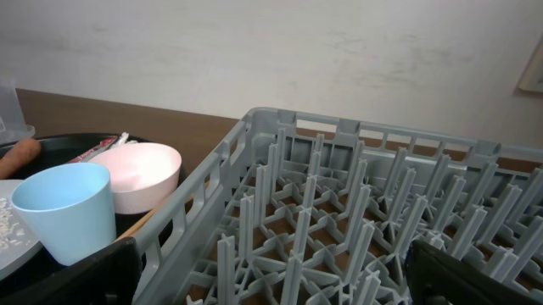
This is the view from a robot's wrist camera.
Compute the depth of point (27,240) in camera coordinates. Roughly is fine.
Estimated at 0.28 m.
Compute the depth of point (437,109) in camera coordinates. Roughly is fine.
Estimated at 0.54 m.
Compute the depth of point (308,88) in camera coordinates. Roughly is fine.
Estimated at 0.58 m.
